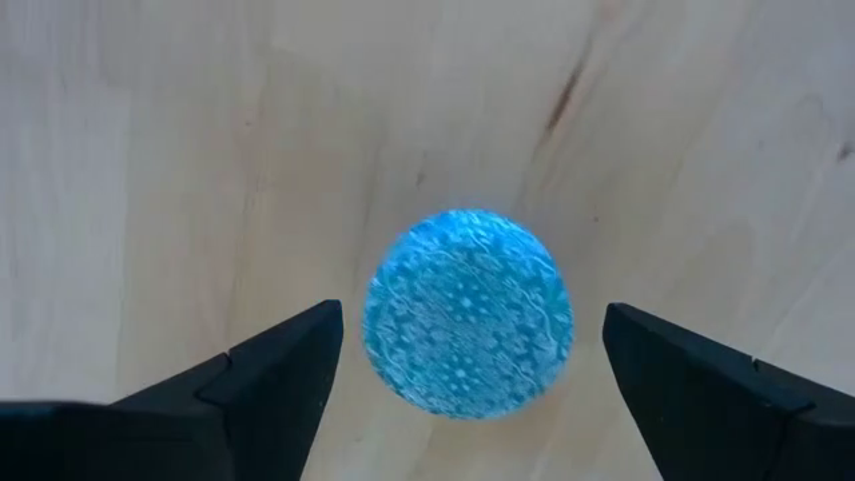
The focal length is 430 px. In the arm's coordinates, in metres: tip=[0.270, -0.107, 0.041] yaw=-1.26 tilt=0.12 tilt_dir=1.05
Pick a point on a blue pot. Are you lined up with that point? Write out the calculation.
Blue pot: at (468, 314)
Spot straight below the gripper: (471, 314)
Error right in the picture ≈ -0.001 m
Error up in the picture ≈ 0.000 m
Picture right, in the arm's axes = (cos(yaw), sin(yaw)) = (cos(-1.26), sin(-1.26)) = (0.306, -0.952)
Picture up, in the arm's axes = (-sin(yaw), cos(yaw)) = (0.952, 0.306)
Move = error right × picture right + error up × picture up = -0.001 × (0.306, -0.952) + 0.000 × (0.952, 0.306) = (0.000, 0.001) m
New position = tip + move = (0.270, -0.107) + (0.000, 0.001) = (0.270, -0.106) m
Distance to move = √(0.000² + 0.001²) = 0.001 m
Lined up (within 0.02 m)? 0.001 < 0.02, so yes
